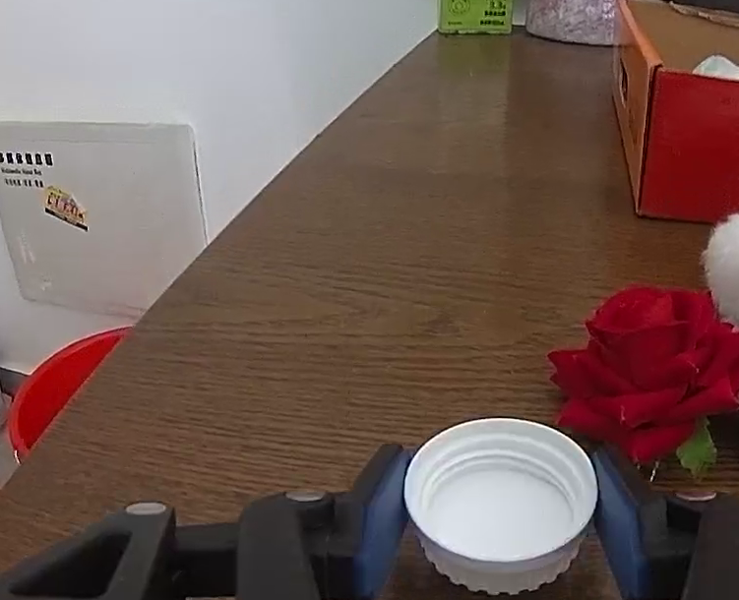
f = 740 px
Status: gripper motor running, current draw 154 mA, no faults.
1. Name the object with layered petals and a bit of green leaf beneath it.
An artificial rose
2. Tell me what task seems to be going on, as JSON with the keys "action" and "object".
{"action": "holding in gripper", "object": "white screw cap"}
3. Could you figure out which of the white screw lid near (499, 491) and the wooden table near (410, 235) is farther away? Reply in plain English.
The wooden table lies farther out.
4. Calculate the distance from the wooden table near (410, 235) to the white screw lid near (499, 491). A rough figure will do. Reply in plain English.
Roughly 19cm in a straight line.
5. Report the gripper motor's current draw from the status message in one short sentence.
The gripper motor is drawing 154 mA.
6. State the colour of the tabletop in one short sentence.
The tabletop is dark brown.
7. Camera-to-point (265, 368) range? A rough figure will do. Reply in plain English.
Approximately 24cm.
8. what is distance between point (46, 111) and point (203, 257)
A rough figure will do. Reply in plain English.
88cm or so.
